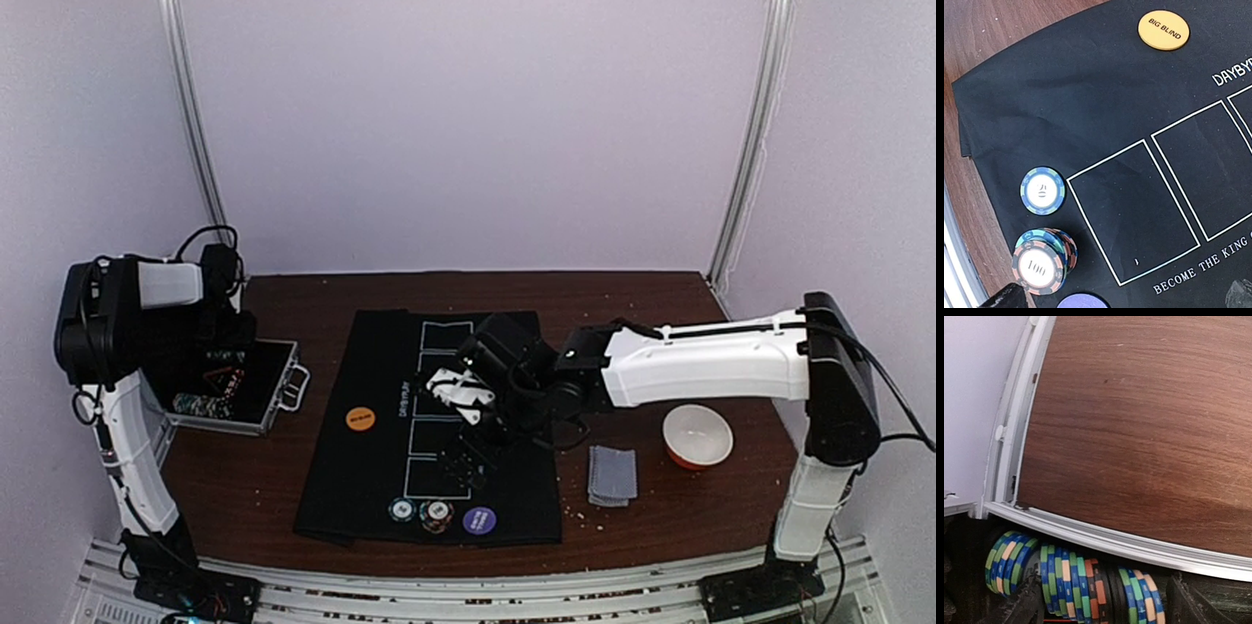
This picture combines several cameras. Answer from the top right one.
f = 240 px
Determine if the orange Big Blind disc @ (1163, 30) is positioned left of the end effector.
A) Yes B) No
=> B) No
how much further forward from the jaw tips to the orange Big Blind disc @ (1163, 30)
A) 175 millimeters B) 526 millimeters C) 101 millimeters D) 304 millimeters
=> A) 175 millimeters
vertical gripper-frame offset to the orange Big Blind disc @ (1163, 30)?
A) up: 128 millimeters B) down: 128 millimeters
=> A) up: 128 millimeters
